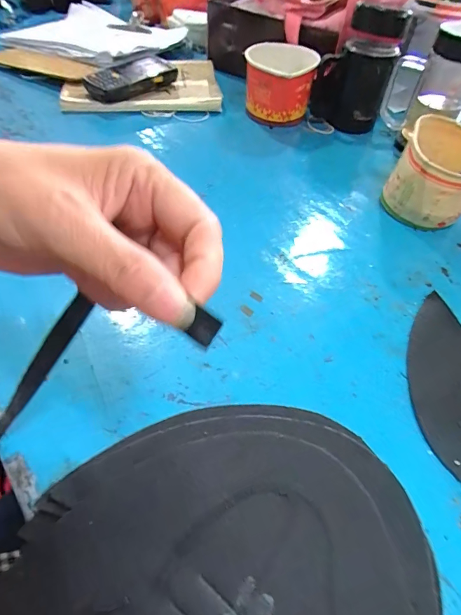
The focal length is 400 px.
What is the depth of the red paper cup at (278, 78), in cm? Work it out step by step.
Edges: (282, 43), (282, 125)
Physical size ≈ 13.6 cm
Apparent size = 125 - 43 = 82 px
Distance = focal length * physical size / apparent size = 400 * 13.6 / 82 = 66.3 cm
